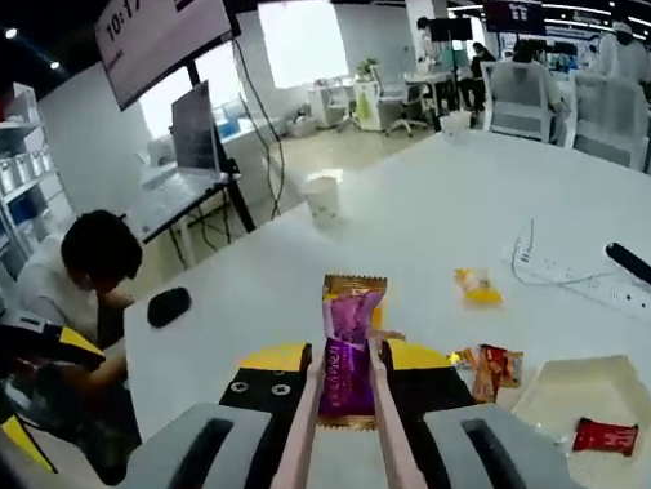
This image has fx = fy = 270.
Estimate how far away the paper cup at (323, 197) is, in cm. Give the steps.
Actual size ≈ 9.7 cm
Opposite edges: (317, 177), (332, 222)
Size in the image = √((332 − 317)² + (222 − 177)²) = 47 px
Distance = focal length × actual size / size in the image = 270 × 9.7 / 47 = 55.7 cm
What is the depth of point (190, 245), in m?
1.94
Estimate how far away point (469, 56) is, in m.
3.33
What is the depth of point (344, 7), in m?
4.56
